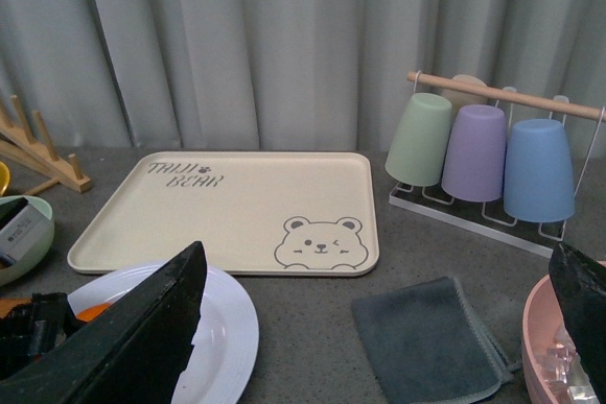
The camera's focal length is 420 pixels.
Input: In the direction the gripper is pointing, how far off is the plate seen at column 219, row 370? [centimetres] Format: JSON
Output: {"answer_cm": 14.7}
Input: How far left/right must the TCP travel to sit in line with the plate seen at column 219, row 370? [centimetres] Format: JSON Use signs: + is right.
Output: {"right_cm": -11.0}
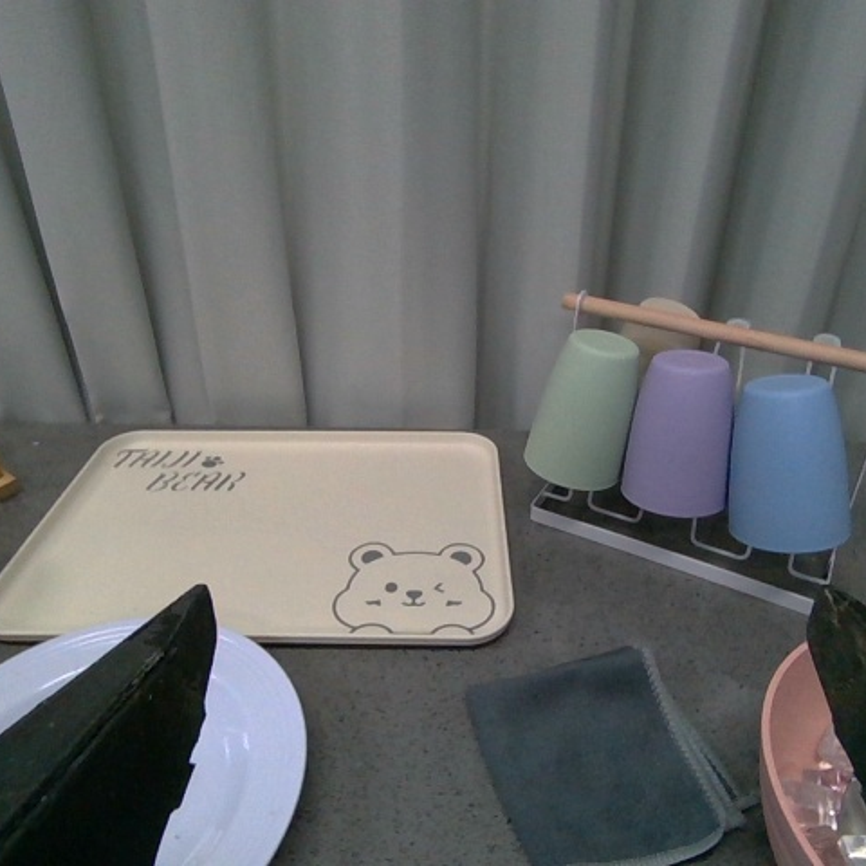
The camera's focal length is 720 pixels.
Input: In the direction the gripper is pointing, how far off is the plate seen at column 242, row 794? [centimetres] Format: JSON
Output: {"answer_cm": 15.3}
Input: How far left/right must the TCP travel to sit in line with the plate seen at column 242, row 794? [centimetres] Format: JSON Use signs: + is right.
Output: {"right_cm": -11.0}
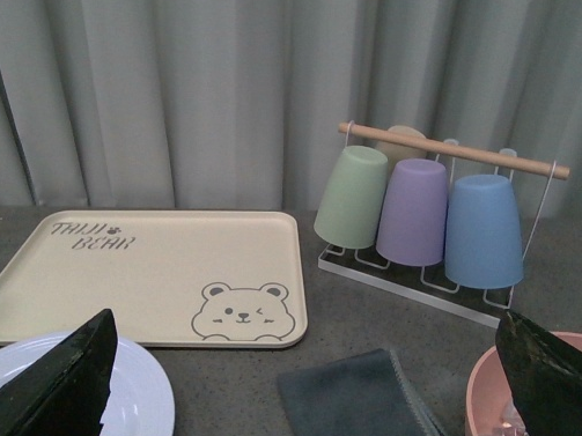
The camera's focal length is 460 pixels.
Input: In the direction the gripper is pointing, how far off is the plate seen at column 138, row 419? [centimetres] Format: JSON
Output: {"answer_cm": 17.5}
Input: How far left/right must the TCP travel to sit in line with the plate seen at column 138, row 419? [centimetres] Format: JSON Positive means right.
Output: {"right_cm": -11.1}
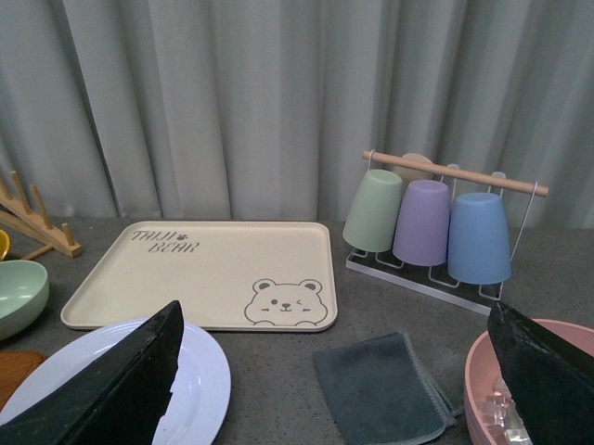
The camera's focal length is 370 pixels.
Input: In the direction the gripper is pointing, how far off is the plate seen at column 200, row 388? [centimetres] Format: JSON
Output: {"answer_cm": 17.5}
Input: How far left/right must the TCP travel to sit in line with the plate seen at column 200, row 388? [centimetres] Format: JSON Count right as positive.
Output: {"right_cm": -11.1}
